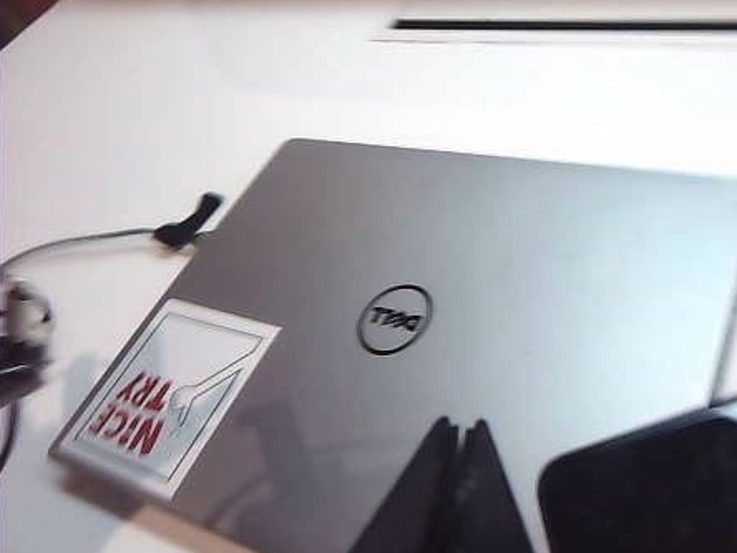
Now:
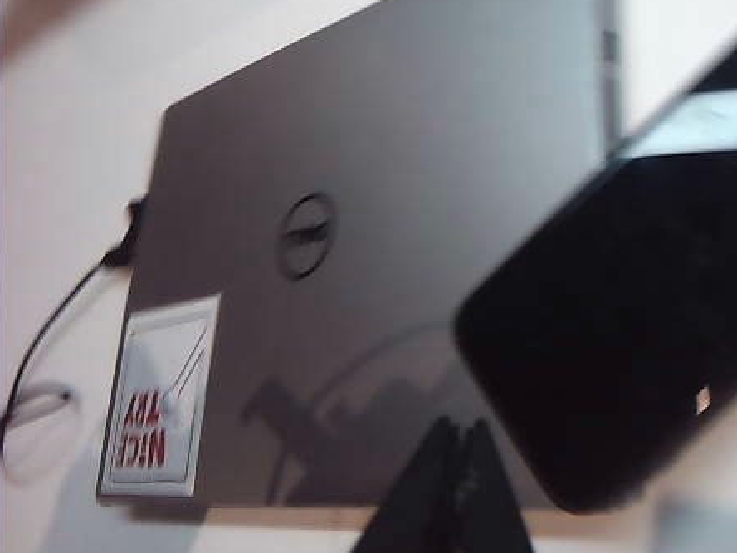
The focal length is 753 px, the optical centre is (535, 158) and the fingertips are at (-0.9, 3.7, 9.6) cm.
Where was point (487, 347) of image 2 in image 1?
[559, 508]
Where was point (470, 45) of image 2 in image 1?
[615, 239]
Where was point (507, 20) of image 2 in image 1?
[656, 236]
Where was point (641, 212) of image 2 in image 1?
out of view
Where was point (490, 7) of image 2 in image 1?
[644, 218]
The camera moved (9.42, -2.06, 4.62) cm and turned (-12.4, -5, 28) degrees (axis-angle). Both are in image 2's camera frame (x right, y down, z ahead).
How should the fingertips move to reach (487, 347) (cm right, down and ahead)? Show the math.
Same point in image 1: (559, 508)
Lens distortion: small
Without the rotation = (559, 508) rotated by (12.4, 5, -28) degrees = (735, 271)
Disparity in x = 735 - 487 = 248 px
Pixels from centre = 735 - 535 = 200 px
Depth = (focal length × move right - pixels from centre × move ahead) / disparity = (753 × 9.42 - 200 × 4.62) / 248 = (7093.26 - 924) / 248 = 6169.26 / 248 = 24.9 cm
Right of the camera = (x - centre x) × depth / focal length = (487 - 535) × 24.9 / 753 = -1.6 cm
Down from the camera = (y - centre y) × depth / focal length = (347 - 158) × 24.9 / 753 = 6.2 cm
Offset = (right, down, depth) - fingertips = (-1.6, 6.2, 24.9) - (-0.9, 3.7, 9.6) = (-0.7, 2.5, 15.3) cm
If I closed now, would that point be between the fingertips? no
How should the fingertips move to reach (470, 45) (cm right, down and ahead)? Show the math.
Same point in image 1: (615, 239)
Lens distortion: small
Without the rotation = (615, 239) rotated by (12.4, 5, -28) degrees = (670, 18)
Disparity in x = 670 - 470 = 200 px
Pixels from centre = 670 - 535 = 135 px
Depth = (focal length × move right - pixels from centre × move ahead) / disparity = (753 × 9.42 - 135 × 4.62) / 200 = (7093.26 - 623.7) / 200 = 6469.56 / 200 = 32.3 cm
Right of the camera = (x - centre x) × depth / focal length = (470 - 535) × 32.3 / 753 = -2.8 cm
Down from the camera = (y - centre y) × depth / focal length = (45 - 158) × 32.3 / 753 = -4.8 cm
Offset = (right, down, depth) - fingertips = (-2.8, -4.8, 32.3) - (-0.9, 3.7, 9.6) = (-1.9, -8.5, 22.7) cm
If I closed now, would that point be between the fingertips? no
